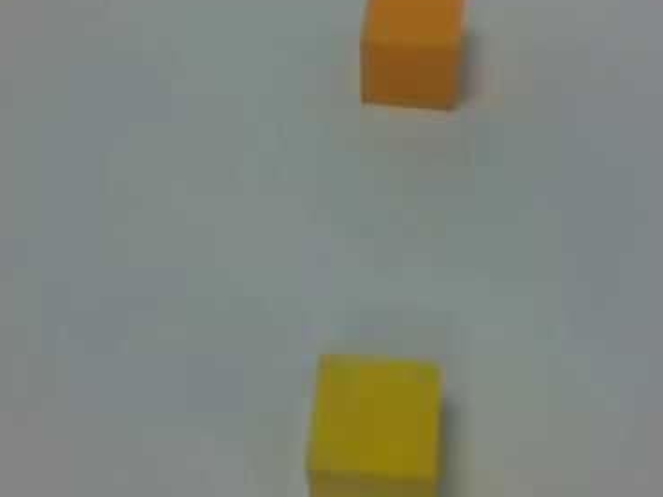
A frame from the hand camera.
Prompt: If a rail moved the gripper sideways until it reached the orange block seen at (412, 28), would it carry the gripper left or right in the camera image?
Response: Right.

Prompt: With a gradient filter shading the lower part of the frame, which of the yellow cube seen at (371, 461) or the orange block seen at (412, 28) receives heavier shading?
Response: The yellow cube.

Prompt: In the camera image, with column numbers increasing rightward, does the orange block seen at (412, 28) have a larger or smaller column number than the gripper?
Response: Larger.

